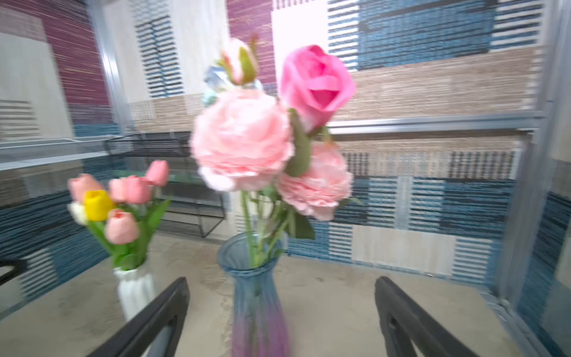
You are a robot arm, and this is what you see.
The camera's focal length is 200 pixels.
How far do the arm's fingertips sit from the white vase? Answer in a sentence. Answer: That's about 39.4 centimeters.
I wonder which is closer to the gripper fingertips, the bloom at 314,191 or the pink tulip at 122,228. Answer in a sentence. Answer: That would be the bloom.
Along the approach direction, how far is the yellow tulip at 98,202 past the fingertips? Tell me briefly. Answer: 17.7 centimeters or so.
Should the hand be moved left or right to match up with the yellow tulip at 98,202? Answer in a sentence. Answer: It's left for the yellow tulip at 98,202.
